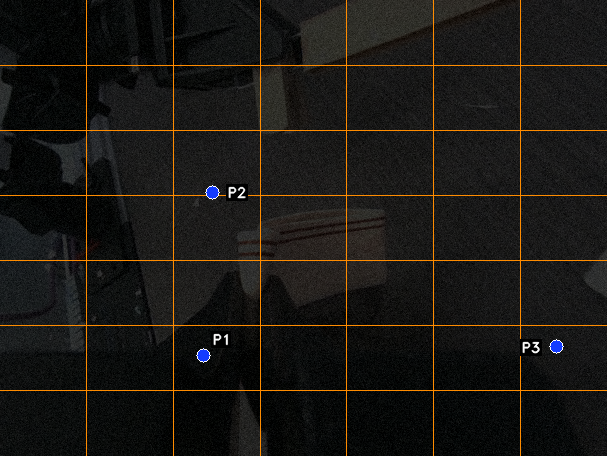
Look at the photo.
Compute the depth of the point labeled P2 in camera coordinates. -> It's roughly 45.0 cm from the lens.
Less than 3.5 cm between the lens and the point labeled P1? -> Nope
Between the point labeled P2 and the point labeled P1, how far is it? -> 39.1 cm or so.
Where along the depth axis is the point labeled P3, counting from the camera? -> Around 26.8 cm.
